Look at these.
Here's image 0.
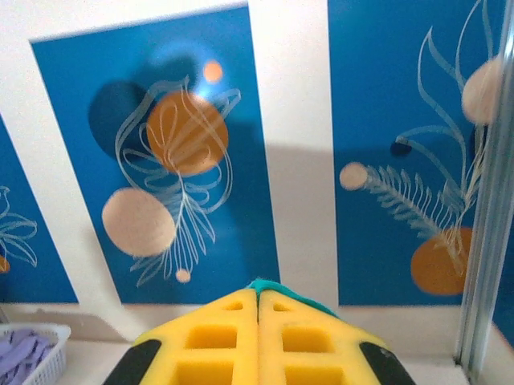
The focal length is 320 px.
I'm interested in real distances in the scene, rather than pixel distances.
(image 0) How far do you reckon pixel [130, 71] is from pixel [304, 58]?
Somewhere around 12.3 in.
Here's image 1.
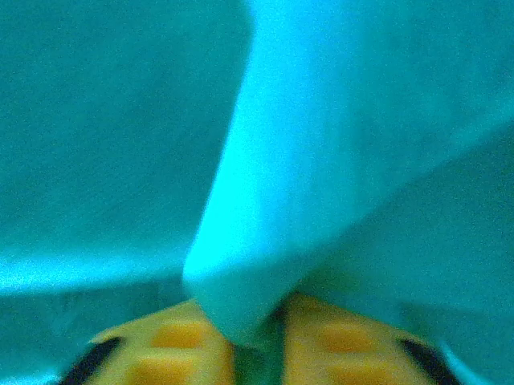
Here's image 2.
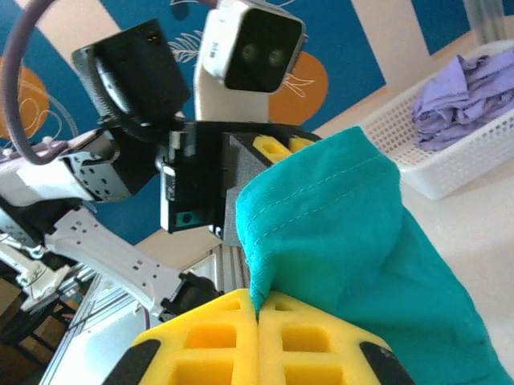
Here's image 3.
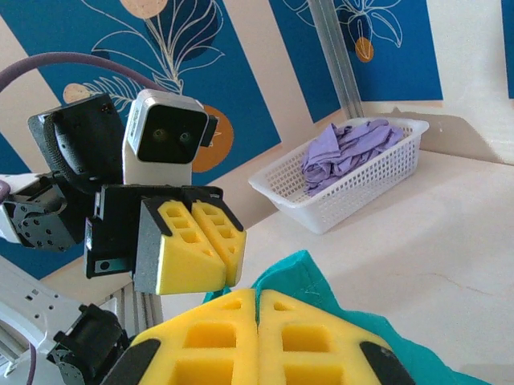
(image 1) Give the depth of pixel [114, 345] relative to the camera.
Close to 2.4 in.
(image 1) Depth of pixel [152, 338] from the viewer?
2.6 in, roughly.
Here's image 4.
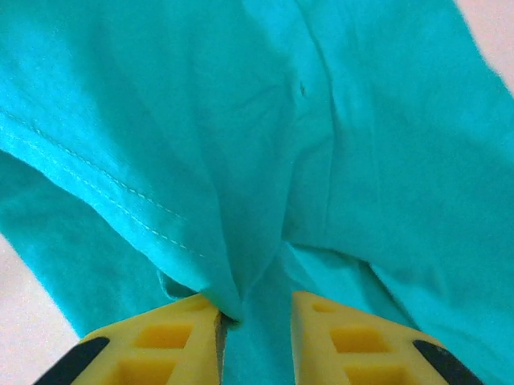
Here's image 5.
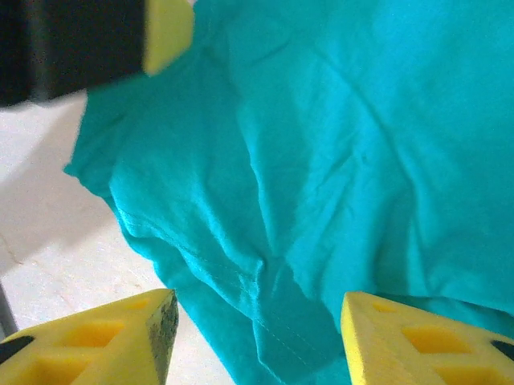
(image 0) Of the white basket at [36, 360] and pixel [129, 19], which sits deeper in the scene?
Looks like the white basket at [36, 360].
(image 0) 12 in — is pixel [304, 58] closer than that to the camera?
nope
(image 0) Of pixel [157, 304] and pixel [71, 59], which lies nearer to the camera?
It's pixel [71, 59].
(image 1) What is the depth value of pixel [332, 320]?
About 2.8 in from the camera.
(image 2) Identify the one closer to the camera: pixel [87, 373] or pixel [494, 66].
I'd say pixel [494, 66].
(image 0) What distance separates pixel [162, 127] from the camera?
It's 23.7 in away.
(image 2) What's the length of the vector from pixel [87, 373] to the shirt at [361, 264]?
Approximately 32.3 in.
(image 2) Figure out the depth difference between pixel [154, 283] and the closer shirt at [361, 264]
Roughly 14.2 in farther from the camera.
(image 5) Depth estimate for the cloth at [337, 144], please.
Approximately 5.6 in.
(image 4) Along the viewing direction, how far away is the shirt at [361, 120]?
Somewhere near 5.1 in.
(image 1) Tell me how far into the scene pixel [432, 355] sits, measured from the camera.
Depth: 2.3 in.
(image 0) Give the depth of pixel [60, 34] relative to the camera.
I'd estimate 22.2 in.
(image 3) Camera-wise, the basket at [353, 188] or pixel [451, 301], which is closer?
Pixel [451, 301] is closest.
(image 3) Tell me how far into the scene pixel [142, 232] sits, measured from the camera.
Its depth is about 7.4 in.
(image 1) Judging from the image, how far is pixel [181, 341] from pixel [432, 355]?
~2.1 in
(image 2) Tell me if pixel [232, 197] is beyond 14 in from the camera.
nope
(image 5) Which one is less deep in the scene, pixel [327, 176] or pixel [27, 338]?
pixel [27, 338]
